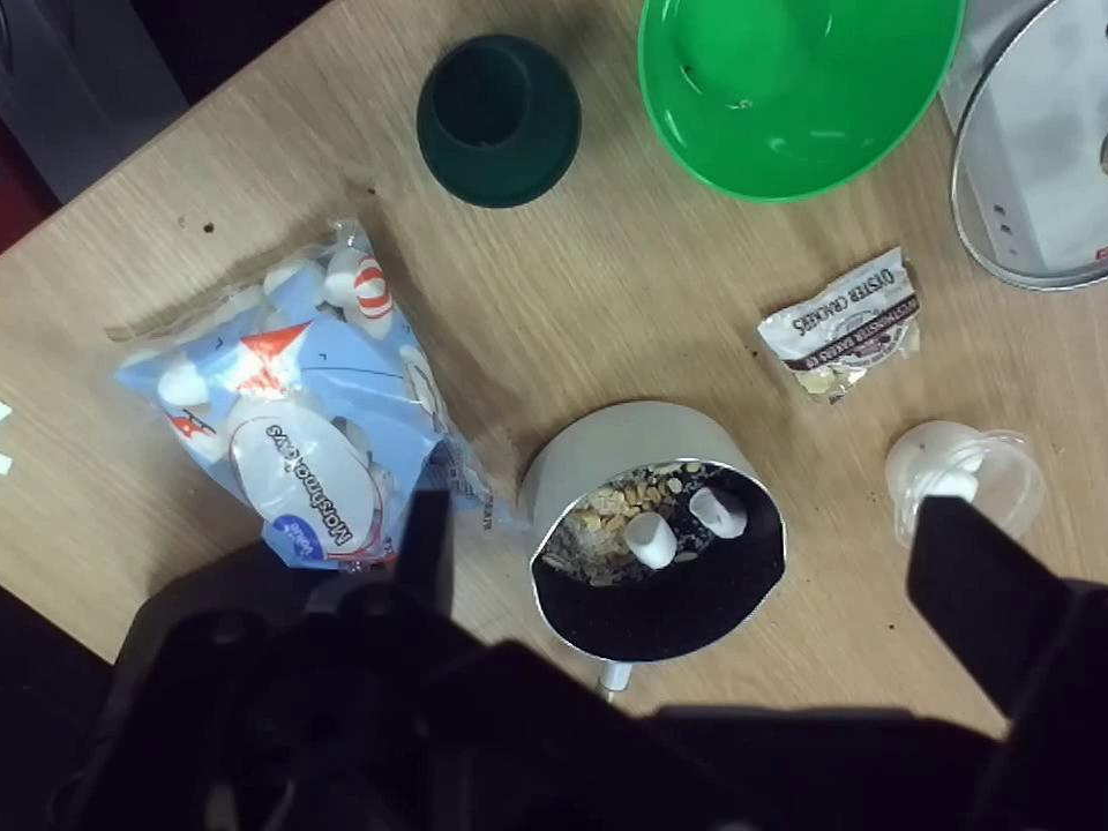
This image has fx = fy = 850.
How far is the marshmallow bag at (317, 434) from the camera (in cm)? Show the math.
Physical size ≈ 13.1 cm
Edges: (229, 491), (427, 364)
Size in the image = √((427 − 229)² + (491 − 364)²) = 235 px
Distance = focal length × physical size ÷ size in the image = 850 × 13.1 ÷ 235 = 47.4 cm
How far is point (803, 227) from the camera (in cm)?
51.8
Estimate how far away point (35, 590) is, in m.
0.561
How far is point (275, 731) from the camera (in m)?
0.108
